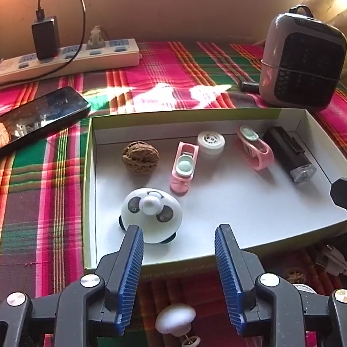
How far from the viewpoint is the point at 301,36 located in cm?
24.4

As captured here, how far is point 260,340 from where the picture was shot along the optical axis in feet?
0.450

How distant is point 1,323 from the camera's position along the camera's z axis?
0.052m

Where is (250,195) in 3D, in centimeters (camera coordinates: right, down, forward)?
(6.9, 2.0, 21.9)

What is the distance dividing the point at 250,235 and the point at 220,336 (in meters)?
0.084

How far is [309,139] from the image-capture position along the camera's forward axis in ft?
0.859

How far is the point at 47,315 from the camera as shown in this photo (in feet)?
0.210

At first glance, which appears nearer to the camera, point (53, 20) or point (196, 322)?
point (196, 322)

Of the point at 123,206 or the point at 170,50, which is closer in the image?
the point at 123,206

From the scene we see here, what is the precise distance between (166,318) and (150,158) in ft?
0.419

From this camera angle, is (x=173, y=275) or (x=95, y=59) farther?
(x=95, y=59)

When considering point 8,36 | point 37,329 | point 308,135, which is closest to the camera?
point 37,329

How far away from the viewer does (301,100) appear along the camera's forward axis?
30.3 centimetres

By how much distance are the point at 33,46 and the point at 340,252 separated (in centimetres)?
62.3

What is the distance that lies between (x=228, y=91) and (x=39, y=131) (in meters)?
0.256

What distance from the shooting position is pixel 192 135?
0.856ft

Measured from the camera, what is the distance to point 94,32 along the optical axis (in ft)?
1.196

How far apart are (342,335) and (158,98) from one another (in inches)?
12.00

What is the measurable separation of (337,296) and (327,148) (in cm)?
21.6

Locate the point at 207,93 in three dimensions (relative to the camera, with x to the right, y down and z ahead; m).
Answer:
(0.046, -0.110, 0.332)

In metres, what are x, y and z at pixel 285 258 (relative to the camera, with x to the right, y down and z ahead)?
(0.088, 0.068, 0.179)

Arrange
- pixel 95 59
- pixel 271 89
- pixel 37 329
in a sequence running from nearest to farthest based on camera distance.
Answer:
pixel 37 329
pixel 271 89
pixel 95 59

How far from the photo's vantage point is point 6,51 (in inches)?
16.68
